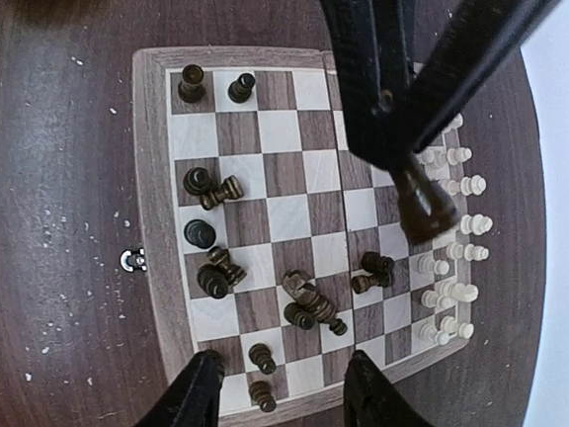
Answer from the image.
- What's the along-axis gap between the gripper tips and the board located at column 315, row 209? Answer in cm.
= 15.0
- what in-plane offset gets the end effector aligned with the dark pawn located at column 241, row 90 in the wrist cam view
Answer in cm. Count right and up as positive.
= -2.4, +6.0
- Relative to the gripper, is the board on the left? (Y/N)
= N.
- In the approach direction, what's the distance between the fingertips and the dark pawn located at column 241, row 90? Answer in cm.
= 15.5
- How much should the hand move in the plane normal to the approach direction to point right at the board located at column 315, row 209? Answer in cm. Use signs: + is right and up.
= +2.6, -2.3
